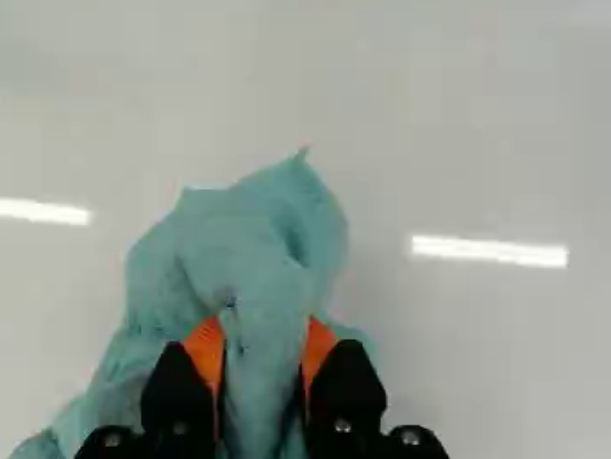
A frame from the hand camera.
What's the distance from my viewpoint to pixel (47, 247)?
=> 27.2 centimetres.
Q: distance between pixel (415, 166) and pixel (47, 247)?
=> 26.4 centimetres.
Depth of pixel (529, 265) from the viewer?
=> 30.0 centimetres.
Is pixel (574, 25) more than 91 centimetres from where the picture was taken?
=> No.
